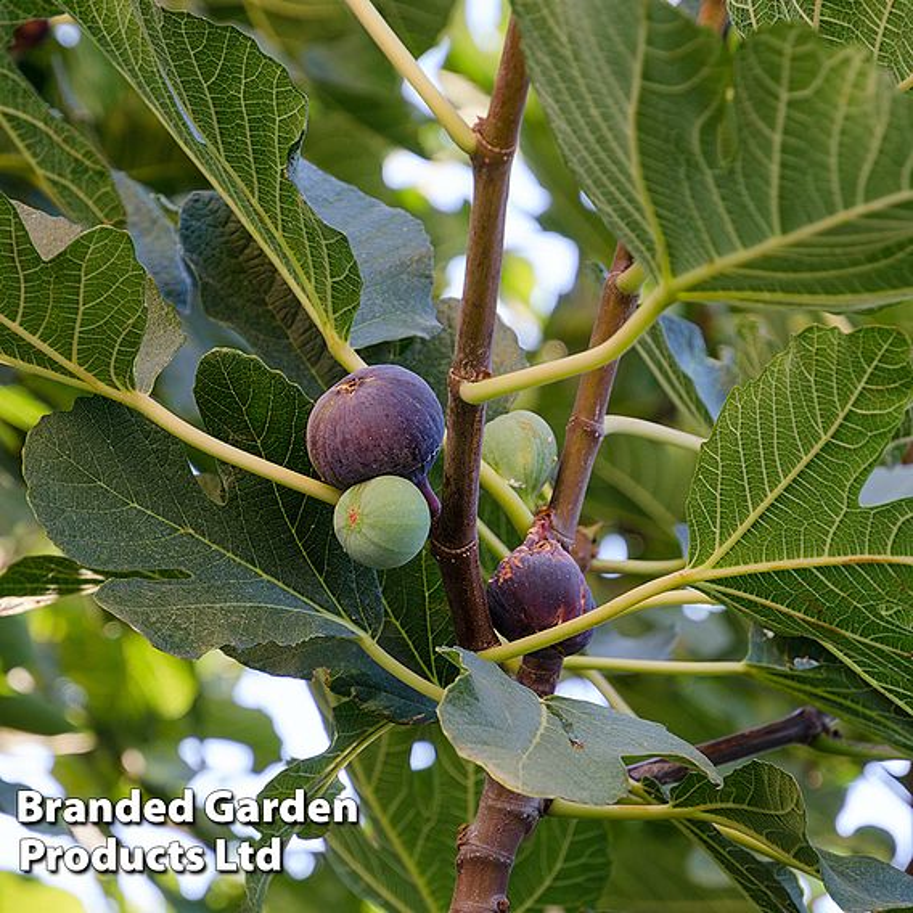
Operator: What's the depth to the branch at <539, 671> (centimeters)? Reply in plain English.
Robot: Along the camera's viewing axis, the branch at <539, 671> is 76.6 cm out.
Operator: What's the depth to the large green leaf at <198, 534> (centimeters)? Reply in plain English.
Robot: Along the camera's viewing axis, the large green leaf at <198, 534> is 77.8 cm out.
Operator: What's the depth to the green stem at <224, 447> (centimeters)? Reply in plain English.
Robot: Along the camera's viewing axis, the green stem at <224, 447> is 75.3 cm out.
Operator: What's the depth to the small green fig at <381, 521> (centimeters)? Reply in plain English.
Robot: Along the camera's viewing axis, the small green fig at <381, 521> is 70.4 cm out.
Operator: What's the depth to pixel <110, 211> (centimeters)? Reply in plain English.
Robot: Along the camera's viewing axis, pixel <110, 211> is 101.0 cm out.
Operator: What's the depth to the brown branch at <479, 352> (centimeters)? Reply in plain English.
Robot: Along the camera's viewing axis, the brown branch at <479, 352> is 71.1 cm out.
